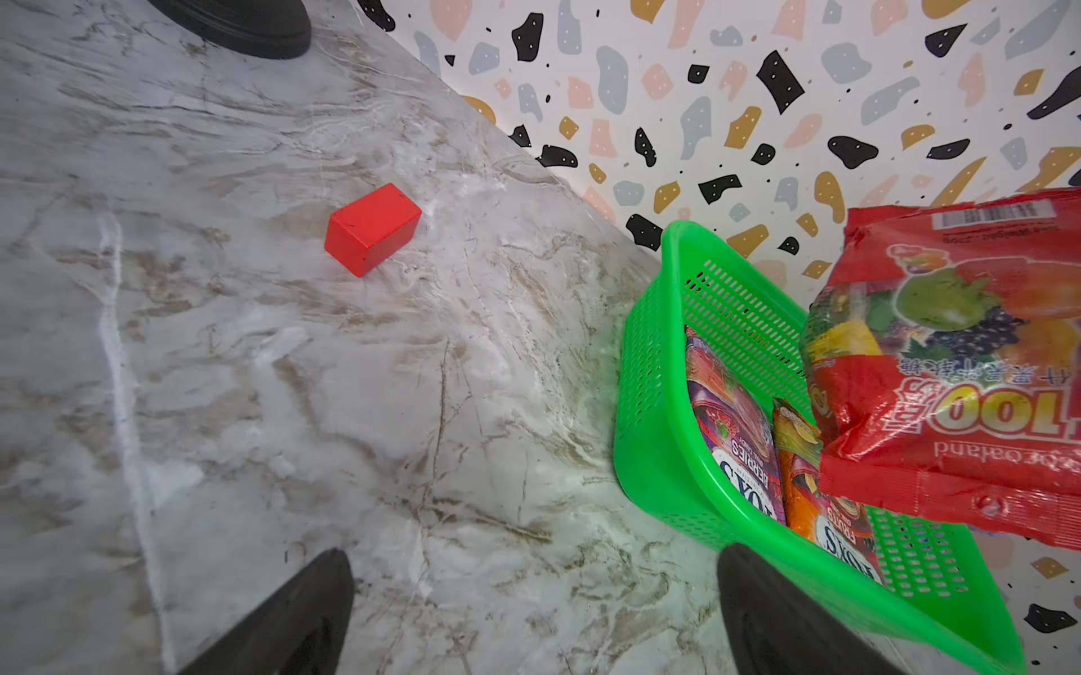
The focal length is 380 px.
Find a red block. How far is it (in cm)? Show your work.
Pixel: (373, 226)
Edges: (332, 256), (408, 198)
Span in pixels = sqrt((408 - 332)^2 + (256 - 198)^2) = 96 px
Physical span: about 6.1 cm
Distance = focal length * physical span / span in pixels = 380 * 6.1 / 96 = 24.1 cm
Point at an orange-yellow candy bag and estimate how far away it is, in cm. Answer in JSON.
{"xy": [827, 518], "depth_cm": 30.7}
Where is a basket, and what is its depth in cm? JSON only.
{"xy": [936, 603], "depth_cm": 31.9}
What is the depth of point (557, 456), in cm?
26.0
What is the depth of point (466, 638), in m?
0.181
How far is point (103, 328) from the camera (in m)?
0.164
